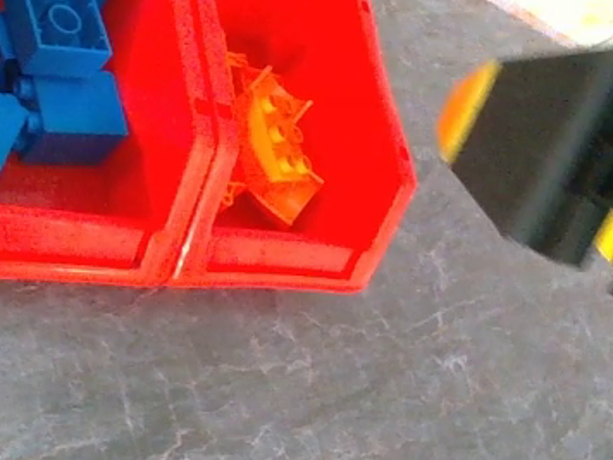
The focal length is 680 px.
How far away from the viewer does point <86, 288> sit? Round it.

approx. 29 cm

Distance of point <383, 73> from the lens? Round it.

approx. 36 cm

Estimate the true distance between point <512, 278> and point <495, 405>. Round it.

approx. 11 cm

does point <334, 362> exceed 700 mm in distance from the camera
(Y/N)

N

